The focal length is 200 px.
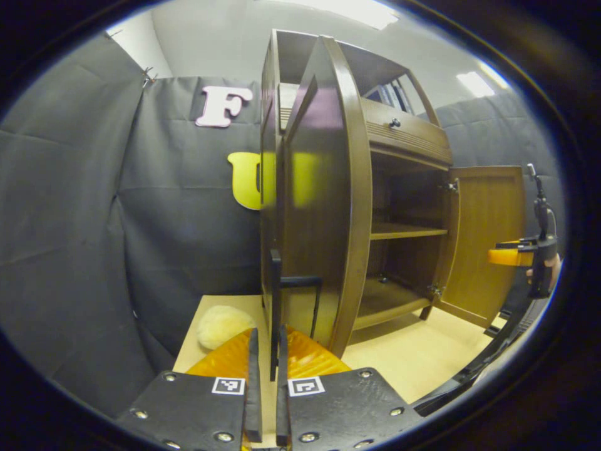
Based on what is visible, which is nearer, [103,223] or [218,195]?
[103,223]

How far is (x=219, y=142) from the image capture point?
0.84m

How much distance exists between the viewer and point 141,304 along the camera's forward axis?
25.06 inches

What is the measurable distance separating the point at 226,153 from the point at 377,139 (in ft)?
2.33

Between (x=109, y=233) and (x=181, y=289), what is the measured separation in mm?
445

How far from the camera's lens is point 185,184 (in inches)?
30.21

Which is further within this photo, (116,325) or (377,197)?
(377,197)

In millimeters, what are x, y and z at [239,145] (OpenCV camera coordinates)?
(-286, -451, 881)

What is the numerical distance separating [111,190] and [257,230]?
2.258 ft

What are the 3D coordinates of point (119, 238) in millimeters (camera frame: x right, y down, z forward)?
(-681, 54, 527)

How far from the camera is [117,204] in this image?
552mm

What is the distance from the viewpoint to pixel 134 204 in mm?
632

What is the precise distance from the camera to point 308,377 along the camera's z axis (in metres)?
0.07

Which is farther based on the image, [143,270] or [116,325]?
[143,270]

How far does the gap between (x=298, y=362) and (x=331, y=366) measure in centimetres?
1.7

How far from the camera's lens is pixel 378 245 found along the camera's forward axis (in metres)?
0.90

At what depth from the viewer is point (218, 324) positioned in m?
0.44
